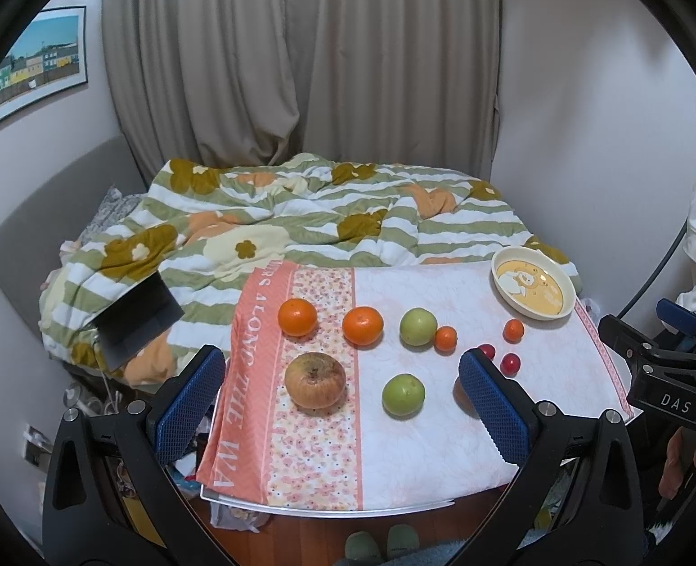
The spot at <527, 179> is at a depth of 105.8 cm.
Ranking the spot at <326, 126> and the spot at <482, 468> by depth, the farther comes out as the spot at <326, 126>.
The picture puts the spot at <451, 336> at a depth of 36.8 cm.
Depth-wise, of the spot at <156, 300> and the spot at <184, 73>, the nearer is the spot at <156, 300>.
